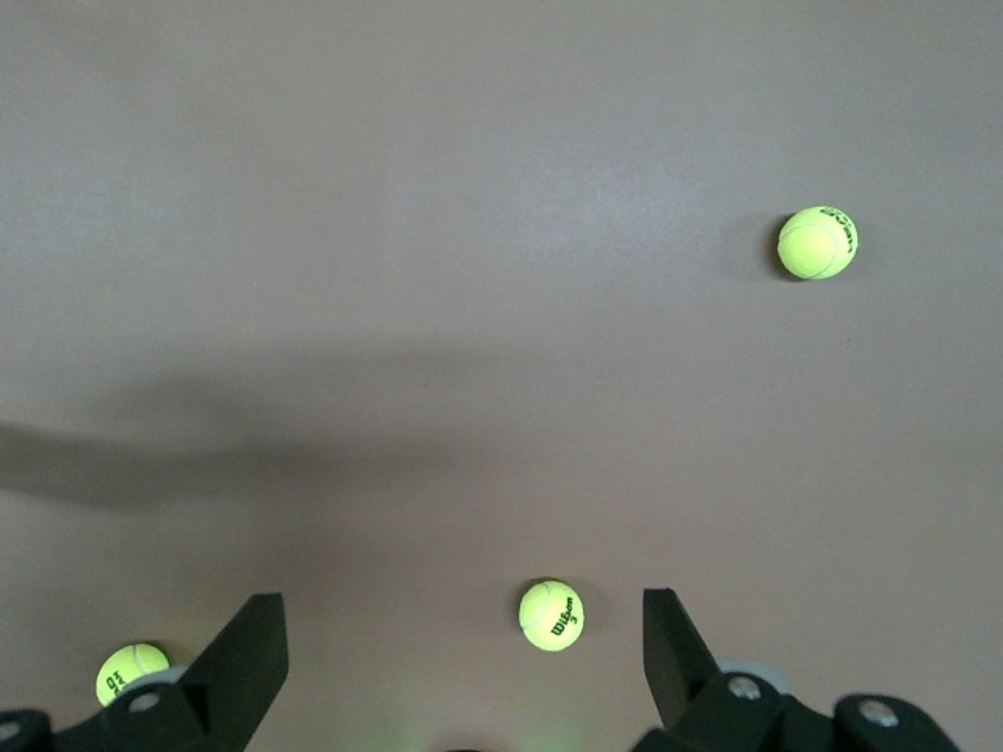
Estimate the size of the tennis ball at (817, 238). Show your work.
Actual size: about 6.5 cm
Endpoints: (817, 207), (817, 279)
Size in pixels = 279 - 207 = 72 px
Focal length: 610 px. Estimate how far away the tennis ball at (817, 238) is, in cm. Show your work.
Distance from the camera = focal length * actual size / size in pixels = 610 * 6.5 / 72 = 55.1 cm
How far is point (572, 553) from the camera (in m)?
0.663
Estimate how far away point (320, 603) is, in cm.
68.1
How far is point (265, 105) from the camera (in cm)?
58.0
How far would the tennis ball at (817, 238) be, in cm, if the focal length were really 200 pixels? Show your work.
Distance from the camera = focal length * actual size / size in pixels = 200 * 6.5 / 72 = 18.1 cm
